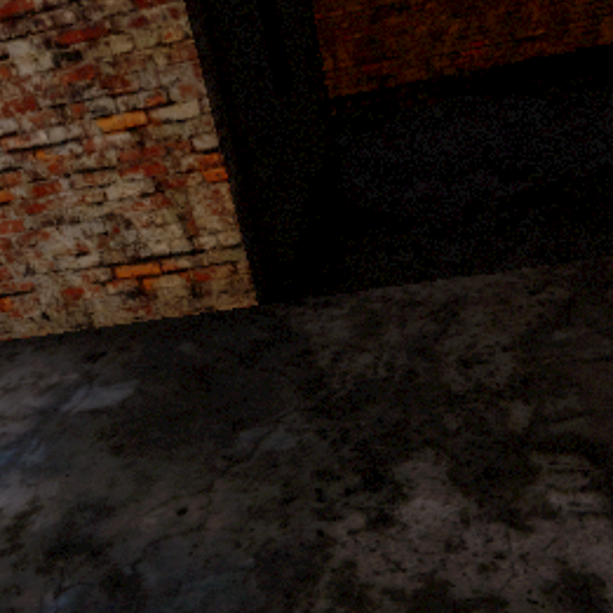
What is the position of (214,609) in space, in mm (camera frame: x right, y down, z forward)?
(-299, 995, 2320)

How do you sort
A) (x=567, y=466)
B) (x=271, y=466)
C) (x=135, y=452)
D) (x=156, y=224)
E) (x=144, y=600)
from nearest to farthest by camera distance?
(x=144, y=600) < (x=567, y=466) < (x=271, y=466) < (x=135, y=452) < (x=156, y=224)

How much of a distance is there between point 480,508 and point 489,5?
11.3 metres

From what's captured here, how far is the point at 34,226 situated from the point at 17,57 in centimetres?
96

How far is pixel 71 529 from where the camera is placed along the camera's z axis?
2905mm

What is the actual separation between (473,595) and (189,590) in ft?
3.11

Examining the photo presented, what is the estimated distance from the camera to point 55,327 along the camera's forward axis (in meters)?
5.09

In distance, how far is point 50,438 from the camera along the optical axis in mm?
3688

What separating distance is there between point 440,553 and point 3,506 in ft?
6.35

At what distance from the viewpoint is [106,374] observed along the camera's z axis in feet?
14.1

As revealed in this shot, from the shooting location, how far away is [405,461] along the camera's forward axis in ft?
9.51

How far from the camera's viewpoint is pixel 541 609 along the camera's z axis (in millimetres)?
2063

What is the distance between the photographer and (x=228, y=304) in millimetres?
4861

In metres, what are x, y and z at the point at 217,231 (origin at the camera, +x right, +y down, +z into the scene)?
(-0.54, -0.41, 4.69)

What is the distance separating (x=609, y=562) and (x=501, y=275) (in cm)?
249

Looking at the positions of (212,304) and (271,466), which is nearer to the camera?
(271,466)

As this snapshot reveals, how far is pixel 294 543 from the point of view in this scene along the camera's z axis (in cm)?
255

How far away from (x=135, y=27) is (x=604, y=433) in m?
3.20

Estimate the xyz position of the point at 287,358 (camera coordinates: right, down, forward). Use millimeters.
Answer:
(-101, 306, 4011)

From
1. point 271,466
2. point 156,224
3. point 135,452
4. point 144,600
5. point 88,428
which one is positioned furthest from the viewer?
point 156,224

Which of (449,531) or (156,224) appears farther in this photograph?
(156,224)

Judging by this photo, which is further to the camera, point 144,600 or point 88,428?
point 88,428

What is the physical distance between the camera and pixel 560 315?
3837 mm
